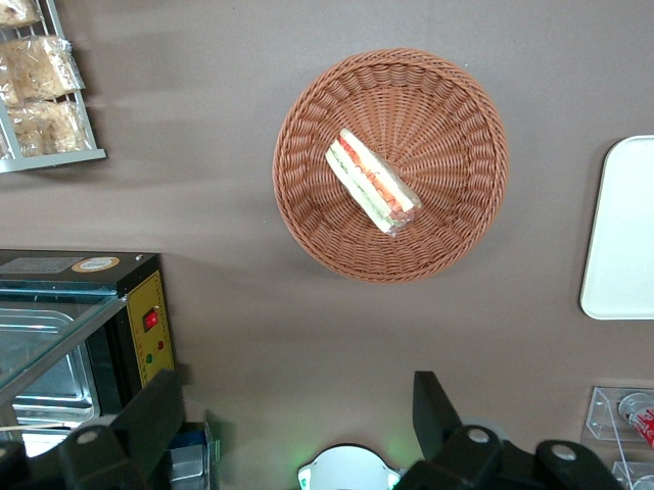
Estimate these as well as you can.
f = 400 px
What translation, in inches, carries the fingertip point onto the sandwich? Express it along the camera axes: x forward, y left, z up.
(11.8, -2.4, 5.1)
